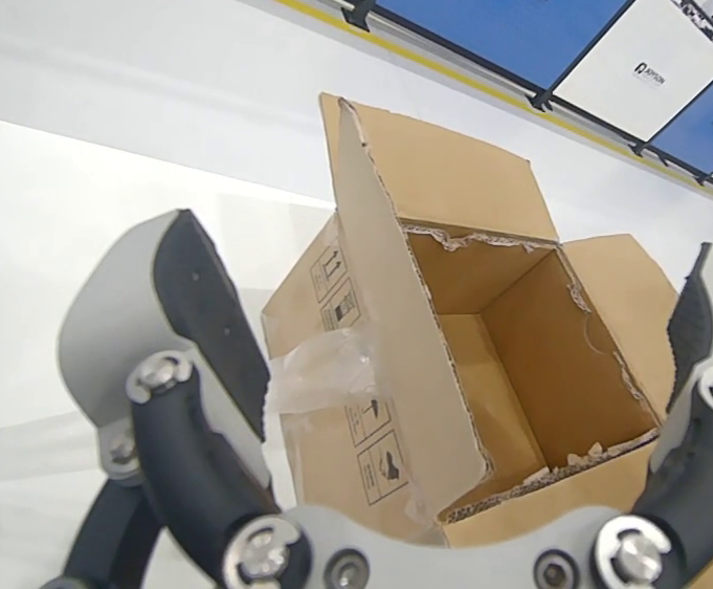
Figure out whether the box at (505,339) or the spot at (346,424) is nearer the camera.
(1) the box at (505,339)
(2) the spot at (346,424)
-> (2)
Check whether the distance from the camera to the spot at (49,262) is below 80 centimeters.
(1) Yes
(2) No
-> (1)
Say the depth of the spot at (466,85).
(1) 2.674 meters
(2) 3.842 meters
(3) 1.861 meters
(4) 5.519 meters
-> (1)
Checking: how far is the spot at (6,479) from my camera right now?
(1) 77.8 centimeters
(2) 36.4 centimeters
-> (2)
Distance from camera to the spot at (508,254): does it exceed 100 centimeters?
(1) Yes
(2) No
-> (2)
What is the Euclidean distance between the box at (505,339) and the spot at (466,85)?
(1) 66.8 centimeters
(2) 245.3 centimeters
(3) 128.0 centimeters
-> (2)
